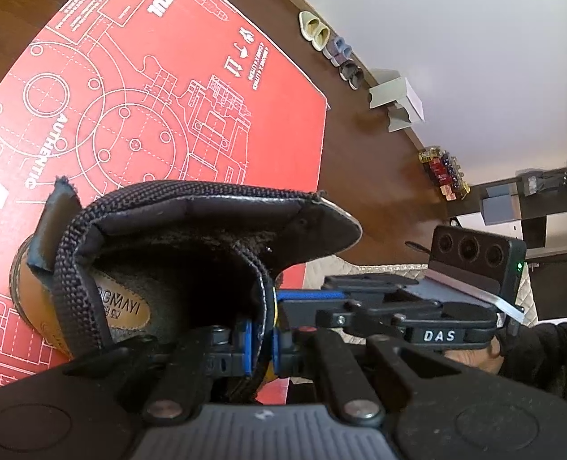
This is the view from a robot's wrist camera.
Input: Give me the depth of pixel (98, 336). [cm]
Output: 10.5 centimeters.
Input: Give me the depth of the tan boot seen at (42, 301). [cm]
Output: 15.3 centimeters.
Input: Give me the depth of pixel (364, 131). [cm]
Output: 217.0 centimeters.
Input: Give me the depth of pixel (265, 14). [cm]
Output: 156.5 centimeters.
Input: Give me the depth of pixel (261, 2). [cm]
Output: 156.0 centimeters.
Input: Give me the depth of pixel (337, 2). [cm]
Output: 175.7 centimeters.
